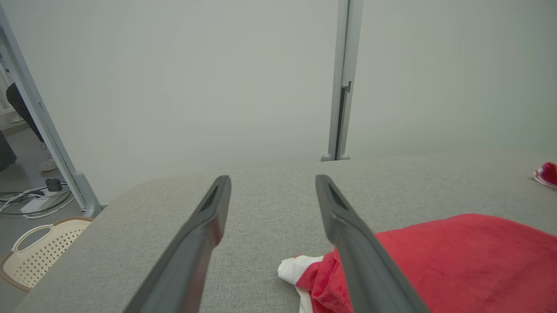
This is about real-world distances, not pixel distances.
The spot at pixel x=491, y=63 and the spot at pixel x=84, y=45: distance? Roughly is fine. Write numbers in words.
One hundred thirty-one centimetres

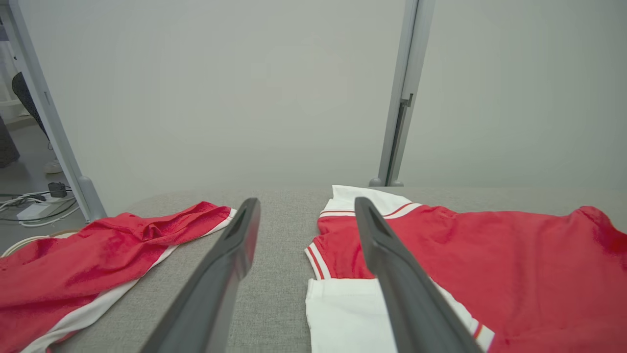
The spot at pixel x=199, y=166 and the spot at pixel x=542, y=238: distance? Roughly is fine. Write numbers in words.
Eighty-two centimetres

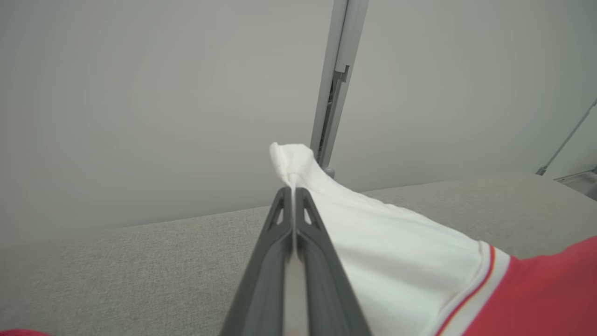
The spot at pixel x=387, y=38 and the spot at pixel x=145, y=43: distance? Roughly is fine. Write numbers in words.
Thirty-nine centimetres

